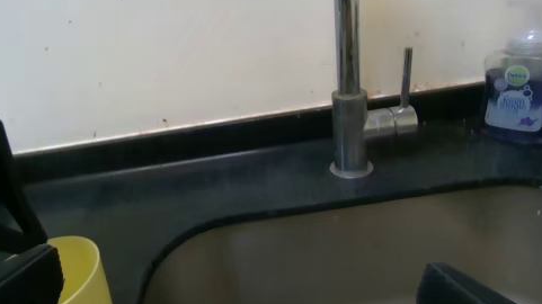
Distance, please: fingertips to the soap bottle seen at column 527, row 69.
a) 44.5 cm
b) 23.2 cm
a
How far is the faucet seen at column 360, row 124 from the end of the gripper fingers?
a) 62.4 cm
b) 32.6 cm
b
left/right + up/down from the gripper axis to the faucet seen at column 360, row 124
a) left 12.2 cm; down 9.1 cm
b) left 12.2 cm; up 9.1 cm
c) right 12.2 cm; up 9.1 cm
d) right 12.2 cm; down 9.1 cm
d
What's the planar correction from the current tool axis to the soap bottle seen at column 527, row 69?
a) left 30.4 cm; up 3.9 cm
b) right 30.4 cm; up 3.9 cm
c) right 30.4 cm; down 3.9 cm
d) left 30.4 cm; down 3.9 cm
c
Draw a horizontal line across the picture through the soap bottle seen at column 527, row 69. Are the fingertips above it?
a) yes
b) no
b
